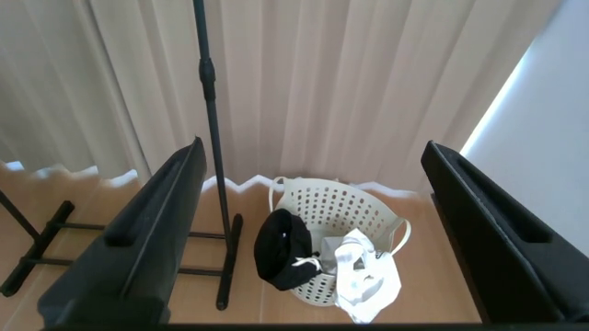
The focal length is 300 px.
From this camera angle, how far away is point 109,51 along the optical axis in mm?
985

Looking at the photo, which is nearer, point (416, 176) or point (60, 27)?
point (60, 27)

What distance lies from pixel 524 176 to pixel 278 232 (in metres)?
0.85

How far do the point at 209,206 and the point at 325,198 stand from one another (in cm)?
56.5

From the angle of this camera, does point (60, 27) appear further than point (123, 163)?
No

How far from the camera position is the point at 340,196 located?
117.5cm

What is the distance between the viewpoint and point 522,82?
3.385ft

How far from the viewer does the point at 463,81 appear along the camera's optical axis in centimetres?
110.3

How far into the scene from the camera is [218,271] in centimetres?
116.8

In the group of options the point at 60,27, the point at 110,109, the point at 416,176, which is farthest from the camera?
the point at 416,176

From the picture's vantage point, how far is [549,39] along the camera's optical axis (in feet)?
3.06

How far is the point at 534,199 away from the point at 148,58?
1.39 meters

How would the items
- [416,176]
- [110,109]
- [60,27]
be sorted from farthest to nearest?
[416,176] > [110,109] > [60,27]

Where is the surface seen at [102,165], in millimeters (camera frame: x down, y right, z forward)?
(-10, -881, 1369)

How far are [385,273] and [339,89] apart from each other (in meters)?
0.67

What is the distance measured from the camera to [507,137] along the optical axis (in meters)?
1.08

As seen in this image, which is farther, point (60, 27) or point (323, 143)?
point (323, 143)

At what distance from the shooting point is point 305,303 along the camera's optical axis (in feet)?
3.70

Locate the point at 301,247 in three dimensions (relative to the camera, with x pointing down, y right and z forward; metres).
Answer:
(0.246, 0.024, 0.914)

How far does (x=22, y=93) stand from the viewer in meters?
1.13

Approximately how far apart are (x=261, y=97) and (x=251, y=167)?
0.40m

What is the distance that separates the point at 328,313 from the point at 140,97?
1.08 meters

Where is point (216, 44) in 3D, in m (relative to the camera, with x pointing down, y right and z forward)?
(-0.415, -0.260, 1.008)
